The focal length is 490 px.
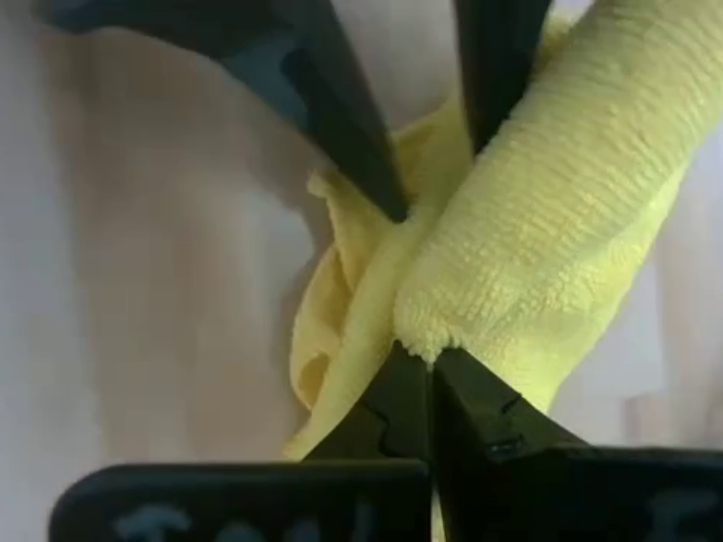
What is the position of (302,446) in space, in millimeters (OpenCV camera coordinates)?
(-15, 44, 122)

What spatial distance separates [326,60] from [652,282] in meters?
0.138

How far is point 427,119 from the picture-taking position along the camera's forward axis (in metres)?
0.124

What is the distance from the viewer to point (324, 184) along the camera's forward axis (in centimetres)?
12.6

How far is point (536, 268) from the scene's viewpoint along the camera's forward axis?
0.089 metres

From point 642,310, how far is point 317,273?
0.114 meters

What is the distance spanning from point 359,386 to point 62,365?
0.231ft

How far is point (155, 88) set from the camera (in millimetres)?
120

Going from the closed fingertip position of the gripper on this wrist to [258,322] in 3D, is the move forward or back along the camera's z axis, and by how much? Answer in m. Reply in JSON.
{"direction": "forward", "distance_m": 0.019}

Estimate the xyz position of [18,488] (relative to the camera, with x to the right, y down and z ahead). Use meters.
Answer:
(-0.080, 0.051, 0.113)

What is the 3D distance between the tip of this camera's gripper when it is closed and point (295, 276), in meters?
0.041

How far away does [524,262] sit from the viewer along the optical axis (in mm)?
88

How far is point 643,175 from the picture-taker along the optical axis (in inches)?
3.16

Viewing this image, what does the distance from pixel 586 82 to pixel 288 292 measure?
8.4 cm

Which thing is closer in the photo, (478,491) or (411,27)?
(478,491)

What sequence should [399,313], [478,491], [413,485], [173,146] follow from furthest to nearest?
[173,146] → [399,313] → [478,491] → [413,485]

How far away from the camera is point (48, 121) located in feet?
0.374

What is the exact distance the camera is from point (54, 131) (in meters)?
0.114

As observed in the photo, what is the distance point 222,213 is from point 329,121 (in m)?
0.046

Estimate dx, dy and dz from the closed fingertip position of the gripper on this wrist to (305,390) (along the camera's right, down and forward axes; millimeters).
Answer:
(-26, 11, 14)

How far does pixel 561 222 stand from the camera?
8.4 cm

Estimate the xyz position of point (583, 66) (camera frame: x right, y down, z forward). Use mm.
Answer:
(37, -34, 81)

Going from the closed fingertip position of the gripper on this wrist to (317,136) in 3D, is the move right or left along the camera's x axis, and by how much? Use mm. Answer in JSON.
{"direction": "left", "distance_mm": 20}

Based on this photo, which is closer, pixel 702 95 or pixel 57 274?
pixel 702 95

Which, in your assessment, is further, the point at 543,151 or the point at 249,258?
the point at 249,258

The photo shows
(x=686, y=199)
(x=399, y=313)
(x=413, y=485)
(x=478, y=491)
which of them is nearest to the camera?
(x=413, y=485)
